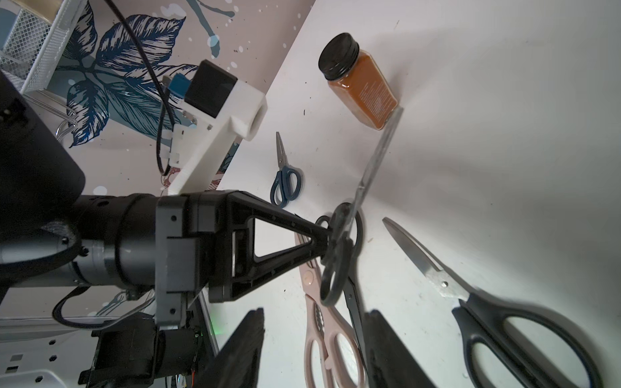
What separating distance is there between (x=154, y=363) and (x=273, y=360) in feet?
0.60

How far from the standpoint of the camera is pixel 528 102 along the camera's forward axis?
0.19 meters

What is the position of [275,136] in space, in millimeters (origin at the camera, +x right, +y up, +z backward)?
(-70, 107, -446)

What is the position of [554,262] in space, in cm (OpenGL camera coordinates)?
(16.9, -4.4, -15.6)

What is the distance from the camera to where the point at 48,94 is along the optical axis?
0.39 metres

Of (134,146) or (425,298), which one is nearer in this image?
(425,298)

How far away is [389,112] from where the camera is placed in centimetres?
27.4

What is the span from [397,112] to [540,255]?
0.613 ft

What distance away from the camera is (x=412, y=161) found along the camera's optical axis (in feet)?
0.80

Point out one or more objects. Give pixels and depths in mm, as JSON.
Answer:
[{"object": "amber spice jar", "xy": [364, 82], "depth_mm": 235}, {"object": "pale pink shears", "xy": [322, 327], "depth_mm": 252}]

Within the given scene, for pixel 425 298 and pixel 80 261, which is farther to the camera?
pixel 425 298

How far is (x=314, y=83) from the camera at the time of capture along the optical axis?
0.41 m

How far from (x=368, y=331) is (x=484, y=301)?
0.14m

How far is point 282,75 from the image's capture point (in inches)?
20.25

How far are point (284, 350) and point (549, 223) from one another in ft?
0.93

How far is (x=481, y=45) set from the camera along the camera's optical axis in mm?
236

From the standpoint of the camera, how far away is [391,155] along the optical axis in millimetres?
263
